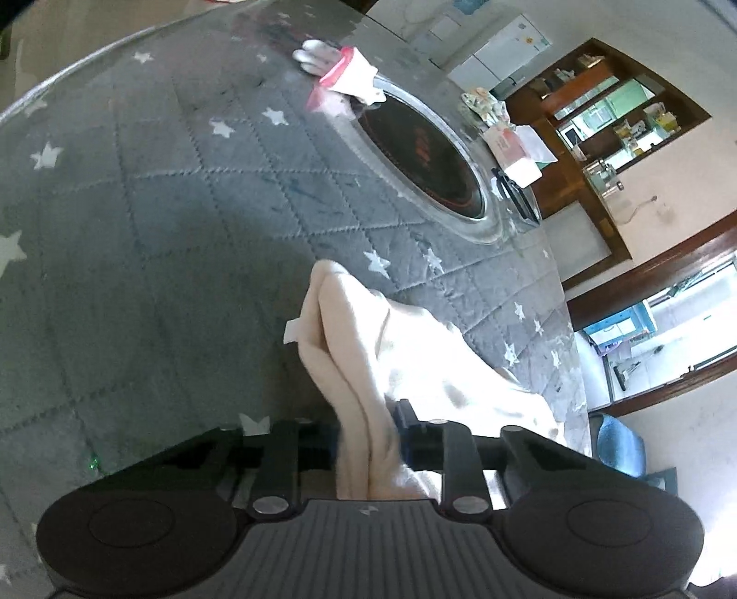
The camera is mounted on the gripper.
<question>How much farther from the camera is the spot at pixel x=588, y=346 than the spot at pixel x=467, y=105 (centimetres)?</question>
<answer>Roughly 207.7 centimeters</answer>
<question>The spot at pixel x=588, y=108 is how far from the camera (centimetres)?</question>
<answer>Roughly 277.6 centimeters</answer>
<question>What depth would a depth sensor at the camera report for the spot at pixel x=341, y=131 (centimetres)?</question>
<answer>Roughly 28.7 centimeters</answer>
